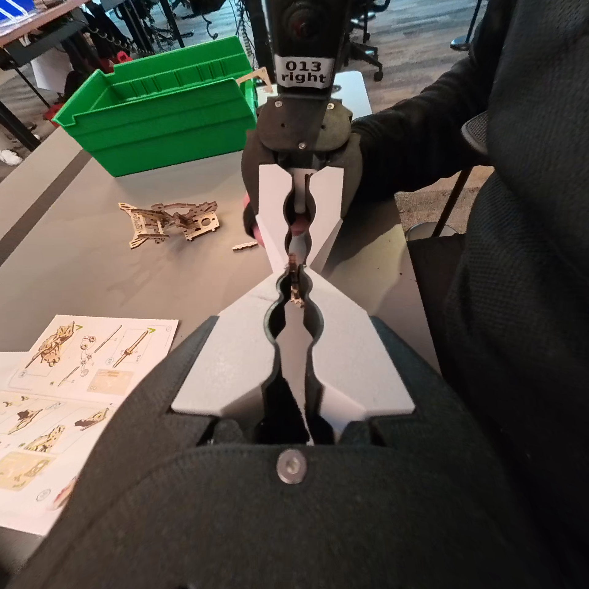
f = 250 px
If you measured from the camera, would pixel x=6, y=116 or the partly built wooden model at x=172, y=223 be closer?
the partly built wooden model at x=172, y=223

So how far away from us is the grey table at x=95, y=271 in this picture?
332 millimeters

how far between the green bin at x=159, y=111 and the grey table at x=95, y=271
251 millimeters

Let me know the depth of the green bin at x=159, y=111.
367 millimeters

